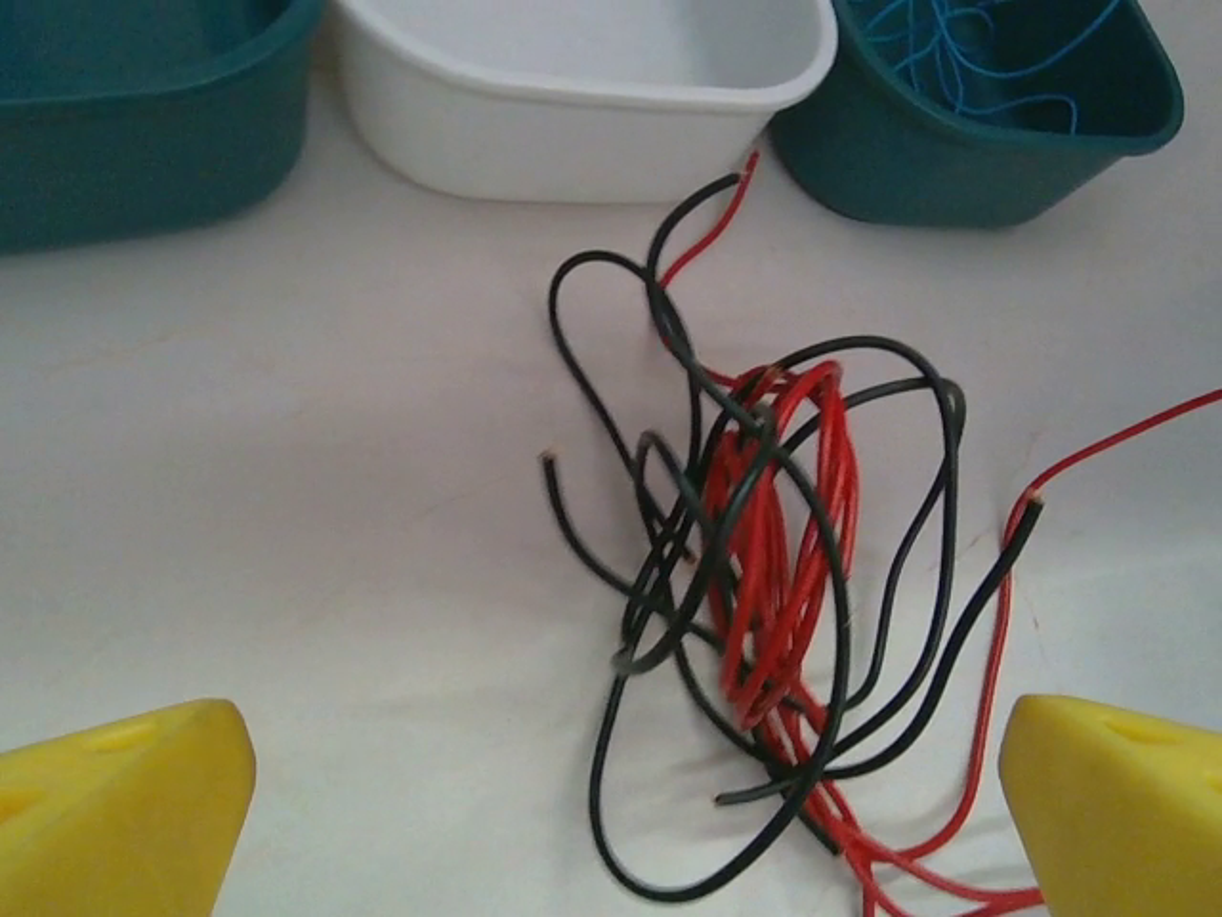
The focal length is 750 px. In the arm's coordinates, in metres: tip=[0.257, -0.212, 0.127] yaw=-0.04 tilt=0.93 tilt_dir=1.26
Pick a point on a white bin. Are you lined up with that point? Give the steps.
White bin: pixel (524, 100)
Where the gripper would land if lowered straight down: (476, 769)
Gap right in the picture ≈ -0.010 m (measured in the arm's xy plane; from this camera angle, the point appears right of the landing spot)
Gap up in the picture ≈ 0.165 m
Picture right, in the arm's axes = (cos(yaw), sin(yaw)) = (cos(-0.04), sin(-0.04)) = (0.999, -0.040)
Picture up, in the arm's axes = (-sin(yaw), cos(yaw)) = (0.040, 0.999)
Move = gap right · picture right + gap up · picture up = -0.010 · (0.999, -0.040) + 0.165 · (0.040, 0.999) = (-0.003, 0.165) m
Goal = tip + move = (0.257, -0.212) + (-0.003, 0.165) = (0.254, -0.047) m
Distance to move = √((-0.003)² + 0.165²) = 0.165 m
Lined up (within 0.02 m)? 0.165 ≥ 0.02, so no
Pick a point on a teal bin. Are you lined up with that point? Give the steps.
Teal bin: pixel (155, 113)
Where the gripper would land if lowered straight down: (476, 769)
Gap right in the picture ≈ -0.091 m
Gap up in the picture ≈ 0.130 m
Picture right, in the arm's axes = (cos(yaw), sin(yaw)) = (cos(-0.04), sin(-0.04)) = (0.999, -0.040)
Picture up, in the arm's axes = (-sin(yaw), cos(yaw)) = (0.040, 0.999)
Move = gap right · picture right + gap up · picture up = -0.091 · (0.999, -0.040) + 0.130 · (0.040, 0.999) = (-0.086, 0.134) m
Goal = tip + move = (0.257, -0.212) + (-0.086, 0.134) = (0.171, -0.078) m
Distance to move = √((-0.086)² + 0.134²) = 0.159 m
Lined up (within 0.02 m)? 0.159 ≥ 0.02, so no
